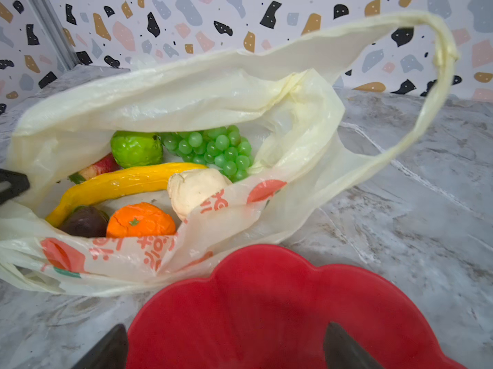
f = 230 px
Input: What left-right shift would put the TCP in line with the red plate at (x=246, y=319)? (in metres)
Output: Right by 0.016 m.
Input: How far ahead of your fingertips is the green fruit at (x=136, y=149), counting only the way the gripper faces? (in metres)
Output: 0.239 m.
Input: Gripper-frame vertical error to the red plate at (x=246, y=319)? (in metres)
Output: Down by 0.086 m.
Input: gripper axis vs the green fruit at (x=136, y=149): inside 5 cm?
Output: No.
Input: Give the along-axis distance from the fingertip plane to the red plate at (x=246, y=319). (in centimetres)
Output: 7.6 cm.
